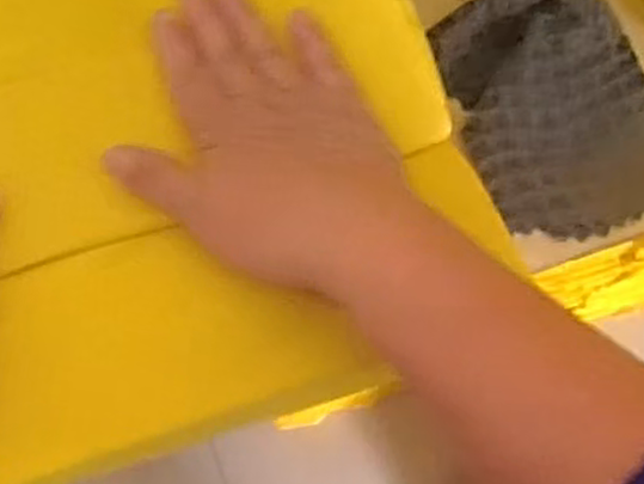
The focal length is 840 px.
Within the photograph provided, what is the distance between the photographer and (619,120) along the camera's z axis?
474 mm

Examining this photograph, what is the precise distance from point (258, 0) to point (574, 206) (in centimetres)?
19.3

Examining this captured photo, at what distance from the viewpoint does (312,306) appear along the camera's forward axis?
0.341 m

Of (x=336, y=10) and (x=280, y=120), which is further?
(x=336, y=10)

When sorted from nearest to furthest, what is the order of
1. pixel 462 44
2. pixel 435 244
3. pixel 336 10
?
pixel 435 244 < pixel 336 10 < pixel 462 44

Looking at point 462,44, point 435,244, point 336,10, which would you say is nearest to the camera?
point 435,244

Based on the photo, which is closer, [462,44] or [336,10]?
[336,10]

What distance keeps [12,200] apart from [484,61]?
0.268m

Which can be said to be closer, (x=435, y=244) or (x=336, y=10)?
(x=435, y=244)

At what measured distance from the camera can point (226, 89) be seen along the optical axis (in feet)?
1.198

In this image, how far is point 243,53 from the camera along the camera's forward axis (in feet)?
1.248

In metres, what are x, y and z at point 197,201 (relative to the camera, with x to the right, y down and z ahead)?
(-0.050, -0.016, 0.335)

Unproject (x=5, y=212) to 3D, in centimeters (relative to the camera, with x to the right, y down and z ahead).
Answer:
(-13.4, -1.3, 34.2)

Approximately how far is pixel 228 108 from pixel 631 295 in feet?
2.054

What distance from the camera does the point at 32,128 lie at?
0.358m

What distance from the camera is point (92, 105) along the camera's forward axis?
367 mm

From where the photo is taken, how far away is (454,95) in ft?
1.578

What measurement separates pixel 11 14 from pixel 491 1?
0.262 metres

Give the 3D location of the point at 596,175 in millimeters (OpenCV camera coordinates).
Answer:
(139, -36, 463)

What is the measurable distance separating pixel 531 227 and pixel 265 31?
171 millimetres

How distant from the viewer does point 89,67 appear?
0.372 m

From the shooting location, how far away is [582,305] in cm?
84.9

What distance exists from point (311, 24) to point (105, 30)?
0.095 meters
